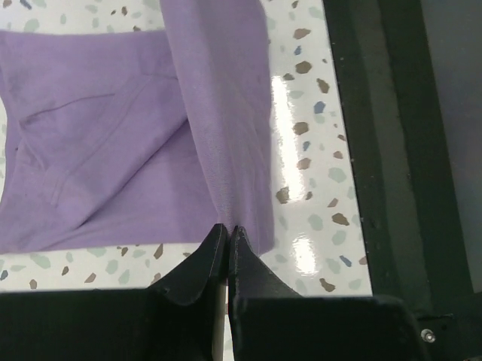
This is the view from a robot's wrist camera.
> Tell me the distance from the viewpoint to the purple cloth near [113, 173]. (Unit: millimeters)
Estimated at 313 mm.
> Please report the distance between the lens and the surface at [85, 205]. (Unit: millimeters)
Depth: 312 mm.
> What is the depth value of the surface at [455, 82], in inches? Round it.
13 in from the camera.
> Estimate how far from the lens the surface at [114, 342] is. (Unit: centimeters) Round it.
Roughly 3 cm.
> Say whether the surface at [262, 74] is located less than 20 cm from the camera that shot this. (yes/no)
No.
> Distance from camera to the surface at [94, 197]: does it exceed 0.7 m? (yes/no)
No.
